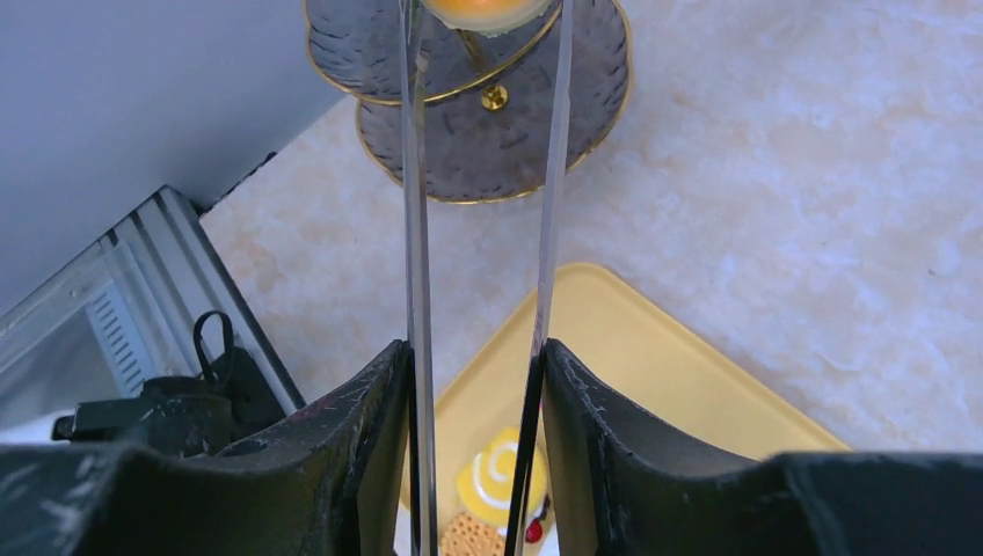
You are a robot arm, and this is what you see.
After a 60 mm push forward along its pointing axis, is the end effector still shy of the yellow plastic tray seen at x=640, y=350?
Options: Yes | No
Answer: Yes
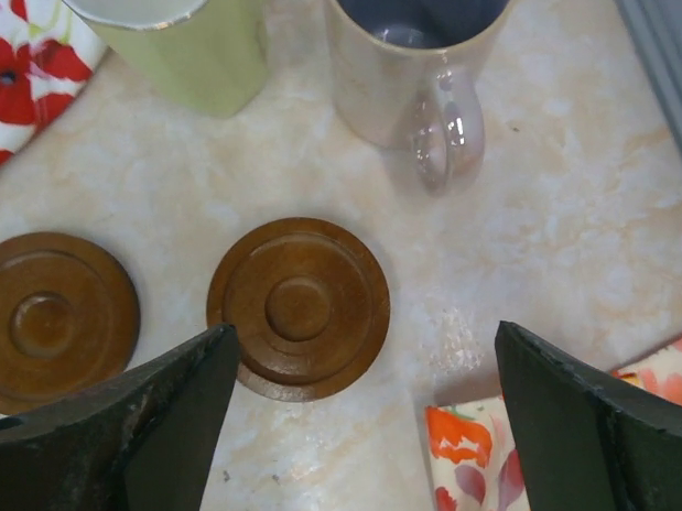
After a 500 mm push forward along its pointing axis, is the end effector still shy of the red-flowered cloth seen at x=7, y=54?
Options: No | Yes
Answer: No
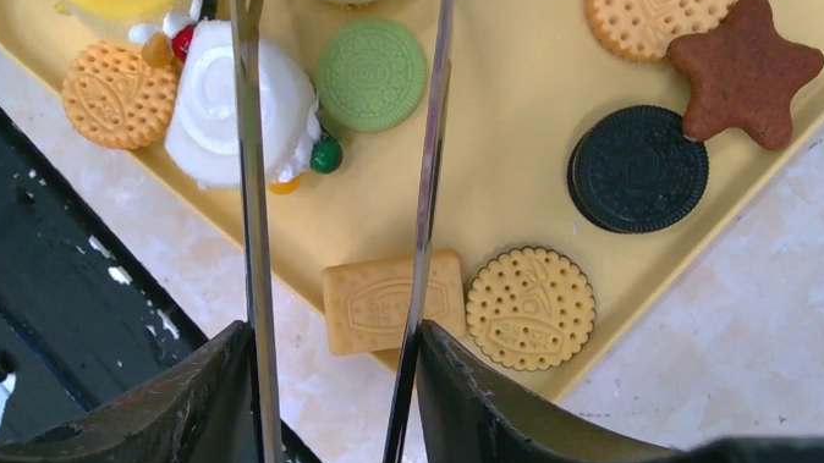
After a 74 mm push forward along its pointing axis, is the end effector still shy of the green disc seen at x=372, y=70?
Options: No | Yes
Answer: Yes
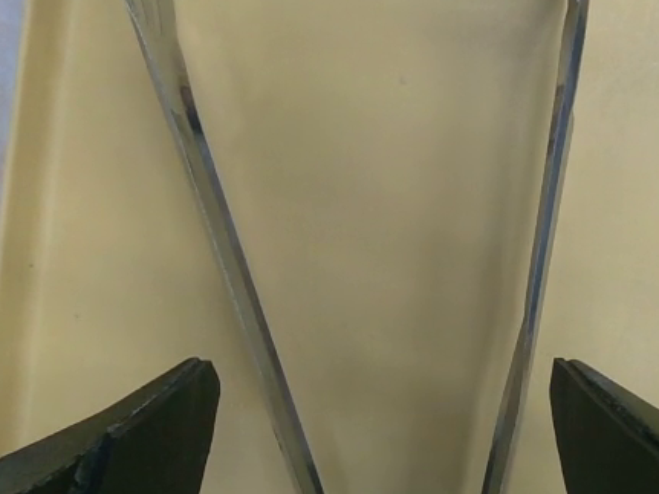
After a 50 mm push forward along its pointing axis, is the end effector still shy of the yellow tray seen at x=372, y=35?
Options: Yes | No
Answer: Yes
